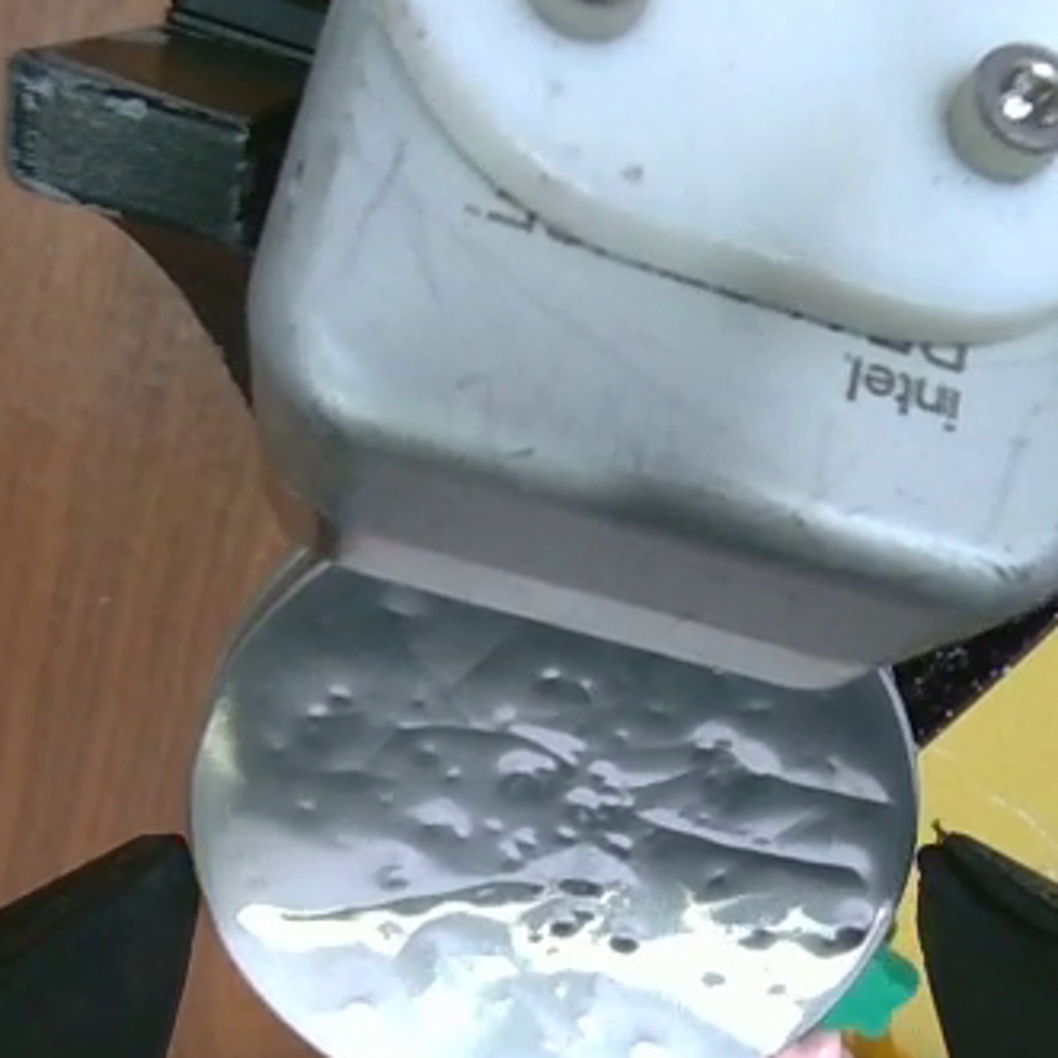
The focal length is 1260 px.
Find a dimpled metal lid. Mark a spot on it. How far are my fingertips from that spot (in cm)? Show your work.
Where the fingertips would meet: at (547, 861), depth: about 14.9 cm
Dimpled metal lid: at (544, 874), depth: about 14.7 cm
Ahead = object depth - fingertip depth = 14.7 - 14.9 = -0.2 cm
Right of the fingertips: about 0.0 cm
Down from the fingertips: about 0.1 cm
Straight-line distance = sqrt(ahead^2 + right^2 + down^2) = sqrt((-0.2)^2 + 0.0^2 + 0.1^2) = 0.2 cm
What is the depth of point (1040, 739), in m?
0.25
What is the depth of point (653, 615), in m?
0.07
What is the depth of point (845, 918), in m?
0.15
